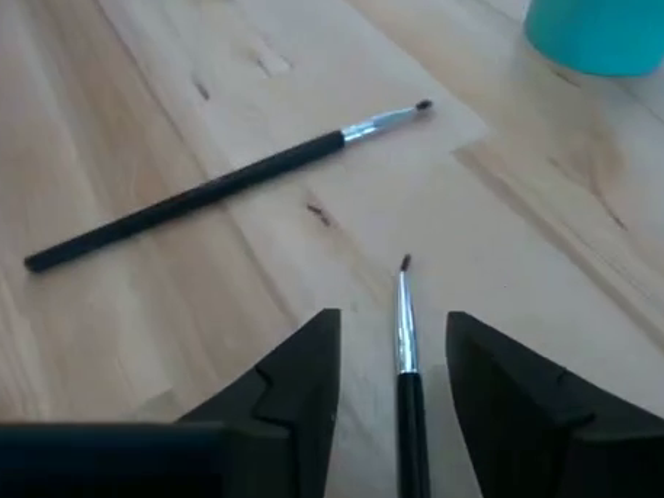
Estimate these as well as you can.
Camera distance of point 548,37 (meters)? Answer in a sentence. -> The distance between the lens and point 548,37 is 0.187 meters.
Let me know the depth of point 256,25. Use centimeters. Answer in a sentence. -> The z-distance from the camera to point 256,25 is 20.8 centimeters.
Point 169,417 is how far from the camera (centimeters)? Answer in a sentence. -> The z-distance from the camera to point 169,417 is 11.5 centimeters.
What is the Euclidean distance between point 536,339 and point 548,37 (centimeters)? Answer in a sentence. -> Measured point to point, point 536,339 and point 548,37 are 13.2 centimeters apart.
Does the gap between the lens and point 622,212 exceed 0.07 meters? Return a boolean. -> true
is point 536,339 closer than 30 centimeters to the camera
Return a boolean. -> true
